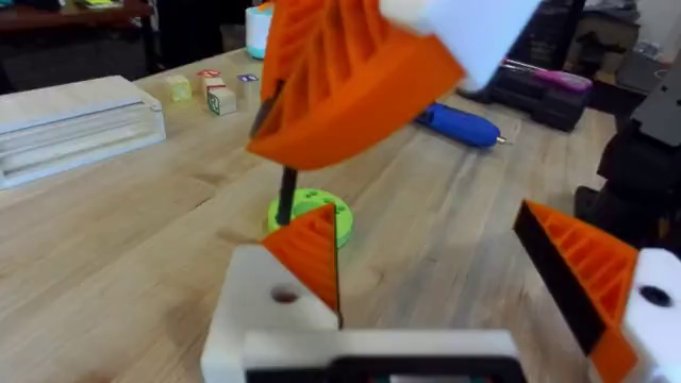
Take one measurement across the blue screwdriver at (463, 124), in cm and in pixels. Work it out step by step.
Actual size ≈ 4.5 cm
Edges: (457, 140), (468, 113)
Size in the image = √((468 - 457)² + (140 - 113)²) = 29 px
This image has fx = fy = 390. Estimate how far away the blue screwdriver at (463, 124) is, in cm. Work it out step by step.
Depth = focal length × actual size / size in the image = 390 × 4.5 / 29 = 60.5 cm
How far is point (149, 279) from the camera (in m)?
0.337
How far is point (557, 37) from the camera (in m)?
1.520
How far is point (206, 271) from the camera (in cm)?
35.1
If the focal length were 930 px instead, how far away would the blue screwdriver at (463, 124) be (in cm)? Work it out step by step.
Depth = focal length × actual size / size in the image = 930 × 4.5 / 29 = 144.3 cm
